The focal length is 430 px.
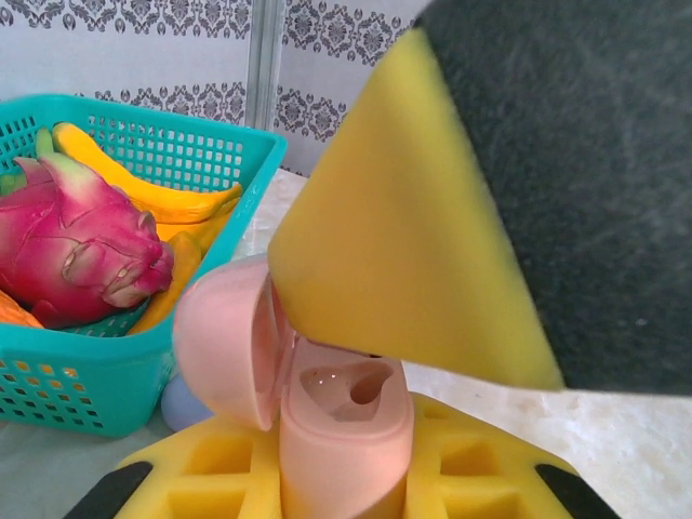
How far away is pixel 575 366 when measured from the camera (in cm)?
3.6

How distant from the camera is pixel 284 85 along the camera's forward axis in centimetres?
70.8

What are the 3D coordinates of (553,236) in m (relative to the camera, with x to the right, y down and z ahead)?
(0.018, -0.002, 0.035)

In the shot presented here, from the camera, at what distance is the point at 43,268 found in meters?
0.258

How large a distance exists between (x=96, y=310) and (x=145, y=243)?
5.6cm

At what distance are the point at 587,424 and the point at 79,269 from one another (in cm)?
37.5

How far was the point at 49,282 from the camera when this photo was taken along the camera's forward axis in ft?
0.853

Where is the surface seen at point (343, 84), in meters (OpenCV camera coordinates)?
(0.007, -0.278, 0.662)

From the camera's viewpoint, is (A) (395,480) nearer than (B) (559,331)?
No

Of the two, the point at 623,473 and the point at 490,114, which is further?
the point at 623,473

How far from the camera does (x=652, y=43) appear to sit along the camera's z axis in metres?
0.032

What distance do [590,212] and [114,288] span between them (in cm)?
29.4

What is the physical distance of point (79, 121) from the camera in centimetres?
44.5

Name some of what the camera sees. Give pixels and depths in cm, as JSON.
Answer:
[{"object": "pink case", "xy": [341, 427], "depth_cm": 6.2}]

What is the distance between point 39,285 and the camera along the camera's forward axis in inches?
10.27

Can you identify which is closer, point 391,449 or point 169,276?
point 391,449

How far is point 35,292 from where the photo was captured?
0.862 feet
